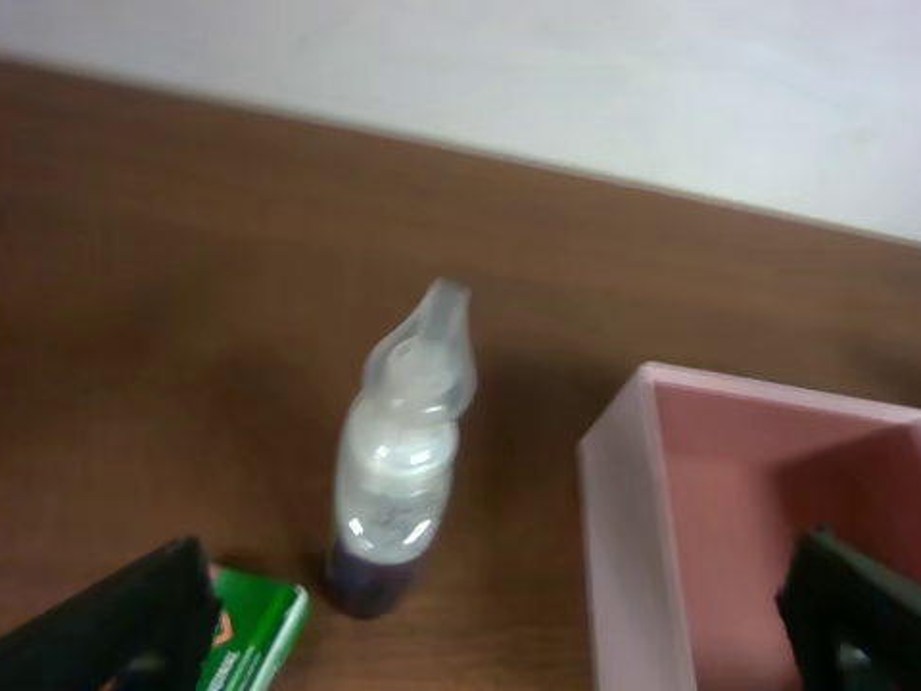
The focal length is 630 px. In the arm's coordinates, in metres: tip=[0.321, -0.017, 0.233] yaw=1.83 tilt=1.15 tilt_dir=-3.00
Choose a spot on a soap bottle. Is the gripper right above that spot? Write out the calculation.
Soap bottle: at (419, 382)
Going straight down, the gripper lands: below the image
Gap right in the image ≈ -0.009 m
Gap up in the image ≈ 0.083 m
Image right, in the arm's axes = (cos(yaw), sin(yaw)) = (cos(1.83), sin(1.83)) = (-0.256, 0.967)
Image up, in the arm's axes = (-sin(yaw), cos(yaw)) = (-0.967, -0.256)
Move = gap right · image right + gap up · image up = -0.009 · (-0.256, 0.967) + 0.083 · (-0.967, -0.256) = (-0.078, -0.030) m
Goal = tip + move = (0.321, -0.017) + (-0.078, -0.030) = (0.243, -0.047) m
Length of the move = √((-0.078)² + (-0.030)²) = 0.084 m
Lined up (within 0.02 m)? 0.084 ≥ 0.02, so no
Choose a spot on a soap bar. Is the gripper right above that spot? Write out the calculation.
Soap bar: at (265, 605)
Going straight down, the gripper lands: below the image
Gap right in the image ≈ -0.053 m
Gap up in the image ≈ 0.048 m
Image right, in the arm's axes = (cos(yaw), sin(yaw)) = (cos(1.83), sin(1.83)) = (-0.256, 0.967)
Image up, in the arm's axes = (-sin(yaw), cos(yaw)) = (-0.967, -0.256)
Move = gap right · image right + gap up · image up = -0.053 · (-0.256, 0.967) + 0.048 · (-0.967, -0.256) = (-0.033, -0.064) m
Goal = tip + move = (0.321, -0.017) + (-0.033, -0.064) = (0.288, -0.081) m
Length of the move = √((-0.033)² + (-0.064)²) = 0.072 m
Lined up (within 0.02 m)? 0.072 ≥ 0.02, so no
